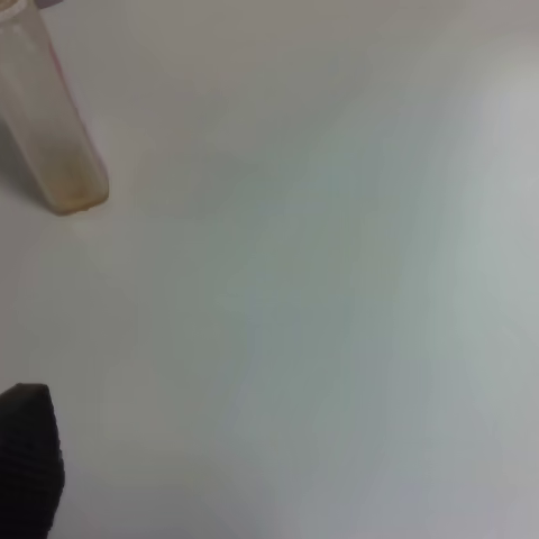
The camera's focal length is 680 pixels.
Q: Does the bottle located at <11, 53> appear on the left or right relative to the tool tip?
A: From what I can see, left.
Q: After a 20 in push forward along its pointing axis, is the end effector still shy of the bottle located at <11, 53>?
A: no
